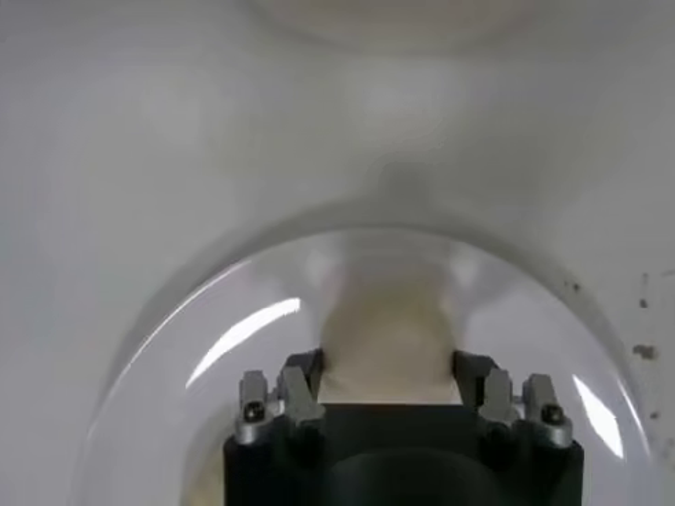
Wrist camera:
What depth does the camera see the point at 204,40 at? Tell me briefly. It's roughly 287mm from the lens.
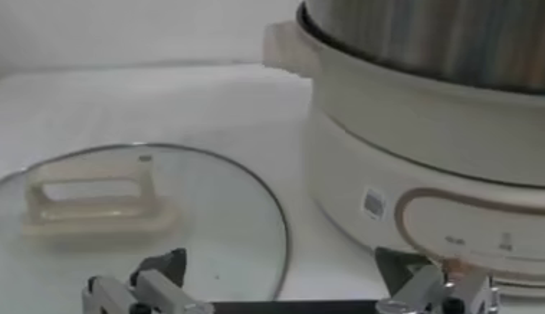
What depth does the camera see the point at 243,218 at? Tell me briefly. It's roughly 385mm from the lens.
